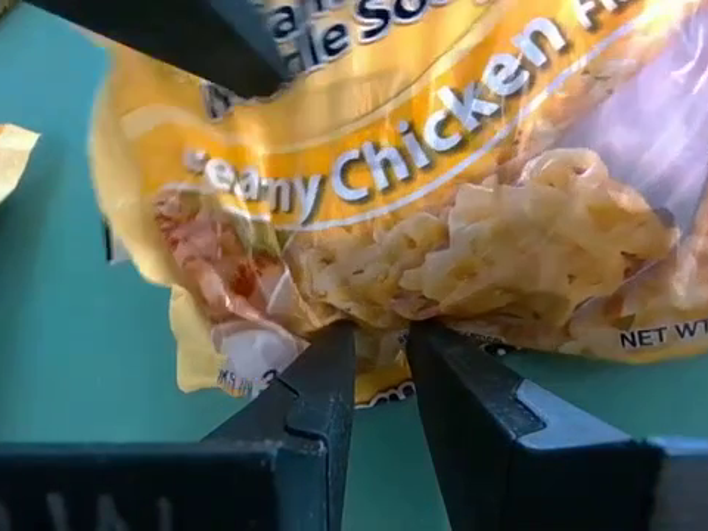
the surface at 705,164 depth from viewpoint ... 8.2 centimetres
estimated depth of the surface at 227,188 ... 9.3 centimetres
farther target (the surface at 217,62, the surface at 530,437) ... the surface at 217,62
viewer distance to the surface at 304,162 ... 9.0 centimetres
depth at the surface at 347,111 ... 8.6 centimetres
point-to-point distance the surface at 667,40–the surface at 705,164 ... 2.2 centimetres
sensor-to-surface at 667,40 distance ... 8.0 centimetres
